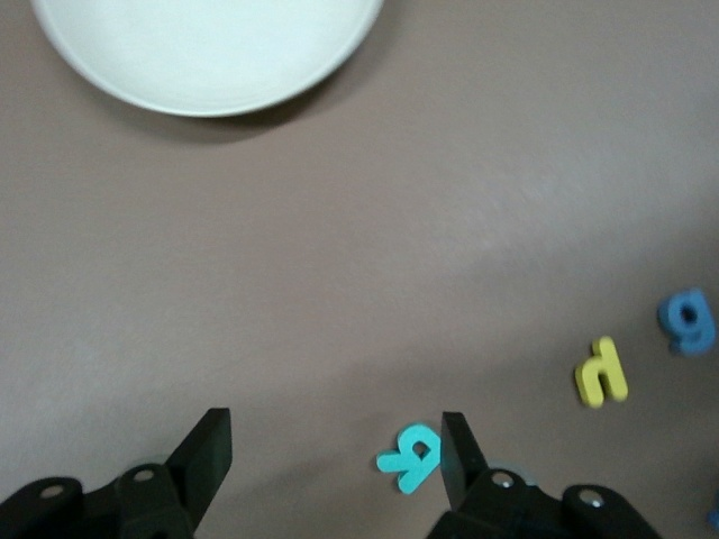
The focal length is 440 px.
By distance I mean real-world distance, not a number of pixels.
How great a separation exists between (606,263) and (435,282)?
0.102 metres

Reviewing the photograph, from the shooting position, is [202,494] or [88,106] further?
[88,106]

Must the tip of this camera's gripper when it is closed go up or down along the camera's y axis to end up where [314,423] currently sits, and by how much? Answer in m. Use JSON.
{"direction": "down", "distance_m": 0.021}

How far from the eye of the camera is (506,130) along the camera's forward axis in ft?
0.856

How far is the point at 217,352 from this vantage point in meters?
0.245

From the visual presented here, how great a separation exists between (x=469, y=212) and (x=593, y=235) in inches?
2.96

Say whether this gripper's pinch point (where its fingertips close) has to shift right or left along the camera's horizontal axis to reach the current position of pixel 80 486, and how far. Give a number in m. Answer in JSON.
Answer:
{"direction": "left", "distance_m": 0.064}

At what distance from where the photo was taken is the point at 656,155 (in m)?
0.261

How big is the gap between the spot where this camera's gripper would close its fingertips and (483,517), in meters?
0.078

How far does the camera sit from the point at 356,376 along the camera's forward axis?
9.63 inches

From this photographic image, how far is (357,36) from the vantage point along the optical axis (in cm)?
24.2

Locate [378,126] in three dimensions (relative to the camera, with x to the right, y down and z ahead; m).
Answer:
(0.009, -0.088, 0.260)

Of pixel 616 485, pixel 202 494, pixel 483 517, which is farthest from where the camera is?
pixel 616 485

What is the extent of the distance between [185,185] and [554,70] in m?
0.234

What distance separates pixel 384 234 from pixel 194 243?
0.360 ft

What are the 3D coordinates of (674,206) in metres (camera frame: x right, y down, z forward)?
(0.186, -0.041, 0.258)

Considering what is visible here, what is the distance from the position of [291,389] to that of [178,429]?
2.61 inches

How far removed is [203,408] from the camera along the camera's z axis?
0.241 m

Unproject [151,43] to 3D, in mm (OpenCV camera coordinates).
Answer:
(-125, -136, 254)

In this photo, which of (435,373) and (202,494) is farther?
(435,373)

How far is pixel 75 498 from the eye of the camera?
0.106 m

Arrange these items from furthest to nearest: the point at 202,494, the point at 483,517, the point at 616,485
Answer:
the point at 616,485 > the point at 202,494 > the point at 483,517

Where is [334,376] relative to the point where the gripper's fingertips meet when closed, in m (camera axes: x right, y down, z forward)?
(-0.006, -0.005, 0.080)

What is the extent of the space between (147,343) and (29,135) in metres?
0.144

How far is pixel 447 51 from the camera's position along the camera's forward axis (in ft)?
0.871

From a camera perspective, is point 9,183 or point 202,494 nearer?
point 202,494

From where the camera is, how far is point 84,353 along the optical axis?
0.243m
